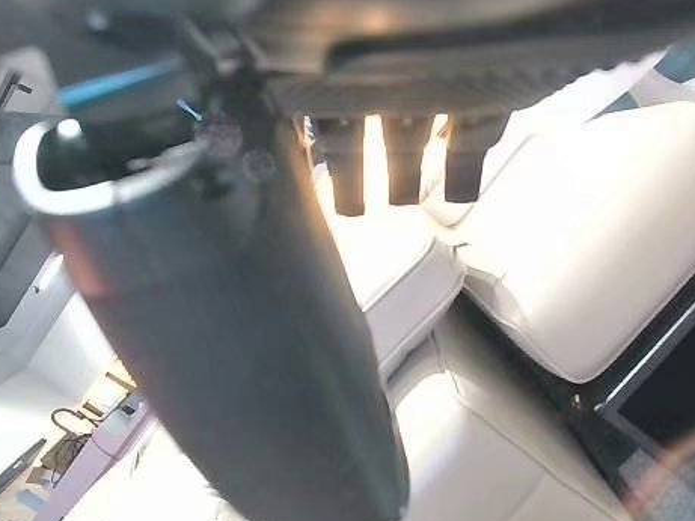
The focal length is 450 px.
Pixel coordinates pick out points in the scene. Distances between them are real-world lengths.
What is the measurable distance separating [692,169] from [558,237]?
146mm

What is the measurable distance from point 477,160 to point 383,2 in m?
0.091

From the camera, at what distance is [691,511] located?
525mm

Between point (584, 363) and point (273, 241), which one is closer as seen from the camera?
point (273, 241)

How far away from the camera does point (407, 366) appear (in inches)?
20.92

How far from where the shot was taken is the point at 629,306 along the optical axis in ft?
1.559

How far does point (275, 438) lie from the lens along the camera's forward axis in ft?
0.213

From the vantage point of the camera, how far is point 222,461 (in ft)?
0.218

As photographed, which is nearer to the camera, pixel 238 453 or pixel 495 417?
pixel 238 453

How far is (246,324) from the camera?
58mm

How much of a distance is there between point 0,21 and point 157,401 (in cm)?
4.8

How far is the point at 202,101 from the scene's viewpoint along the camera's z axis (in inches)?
2.04

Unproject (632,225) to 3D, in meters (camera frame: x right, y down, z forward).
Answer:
(0.301, -0.038, 0.475)

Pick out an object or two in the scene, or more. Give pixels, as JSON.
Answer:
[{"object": "pale sofa", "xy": [590, 244]}]

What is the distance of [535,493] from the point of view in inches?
18.04

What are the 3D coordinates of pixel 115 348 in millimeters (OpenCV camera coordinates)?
(-30, 11, 61)

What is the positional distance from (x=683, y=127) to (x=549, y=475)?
39.2cm

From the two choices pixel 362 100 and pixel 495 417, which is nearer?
pixel 362 100
